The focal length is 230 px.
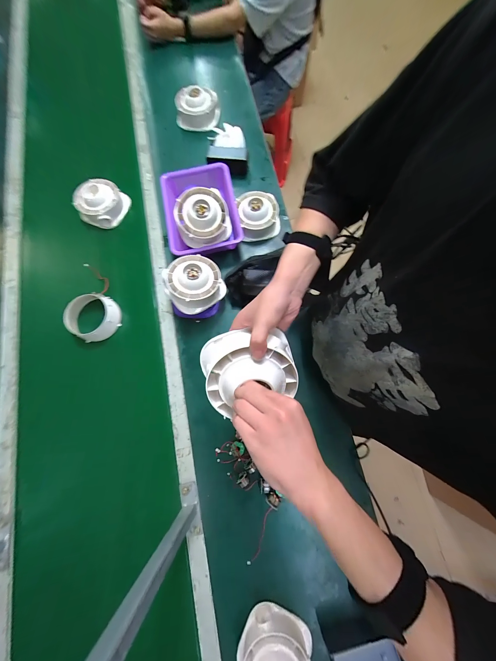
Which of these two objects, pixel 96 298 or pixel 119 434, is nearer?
pixel 96 298

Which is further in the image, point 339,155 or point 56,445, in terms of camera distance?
point 56,445

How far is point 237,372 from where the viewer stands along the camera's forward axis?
313 mm

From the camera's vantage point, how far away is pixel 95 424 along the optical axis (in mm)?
696

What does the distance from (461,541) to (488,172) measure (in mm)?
1535

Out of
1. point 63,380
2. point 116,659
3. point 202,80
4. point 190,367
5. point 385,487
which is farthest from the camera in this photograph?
point 385,487

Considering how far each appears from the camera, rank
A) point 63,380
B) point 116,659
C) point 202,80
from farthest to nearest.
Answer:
1. point 202,80
2. point 63,380
3. point 116,659

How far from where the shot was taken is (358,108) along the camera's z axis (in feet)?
6.61

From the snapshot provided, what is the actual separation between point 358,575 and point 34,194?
5.057 feet

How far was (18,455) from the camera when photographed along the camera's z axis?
58.2 centimetres

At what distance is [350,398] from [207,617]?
57.5 cm

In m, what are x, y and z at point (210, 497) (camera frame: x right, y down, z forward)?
(-0.088, 0.395, 0.542)

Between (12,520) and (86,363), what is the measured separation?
0.39 m

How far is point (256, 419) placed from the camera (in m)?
0.24

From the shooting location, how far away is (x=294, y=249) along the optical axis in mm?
325

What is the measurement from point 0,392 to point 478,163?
974 mm

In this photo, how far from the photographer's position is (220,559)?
520mm

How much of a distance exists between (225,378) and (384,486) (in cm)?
143.3

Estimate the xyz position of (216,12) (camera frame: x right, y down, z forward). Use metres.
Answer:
(-0.119, -1.195, 0.862)

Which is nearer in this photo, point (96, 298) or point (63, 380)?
point (96, 298)

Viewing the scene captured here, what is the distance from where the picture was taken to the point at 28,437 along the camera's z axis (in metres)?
0.61

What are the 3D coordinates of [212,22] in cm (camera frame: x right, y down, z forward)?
(-14.1, -123.5, 91.9)

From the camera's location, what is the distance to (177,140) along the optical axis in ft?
2.55
